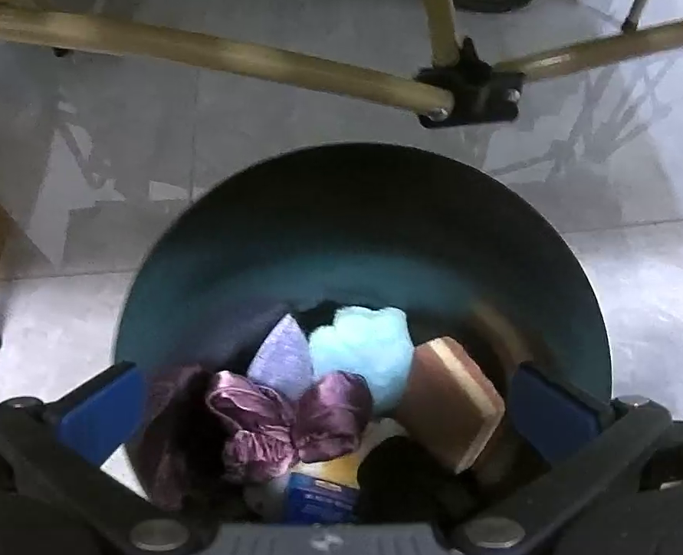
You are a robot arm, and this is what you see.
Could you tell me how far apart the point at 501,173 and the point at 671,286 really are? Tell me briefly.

Straight line: 23.0 centimeters.

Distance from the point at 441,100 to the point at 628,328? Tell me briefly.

40.3 centimeters

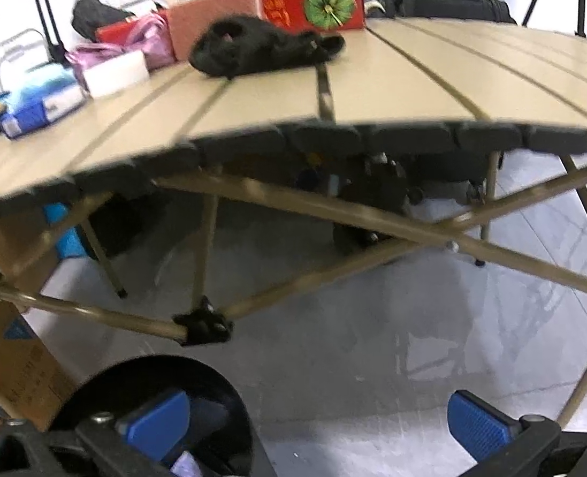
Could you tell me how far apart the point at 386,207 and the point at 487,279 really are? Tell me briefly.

Straight line: 26.0 centimeters.

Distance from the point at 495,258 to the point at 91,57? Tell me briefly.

42.5 centimeters

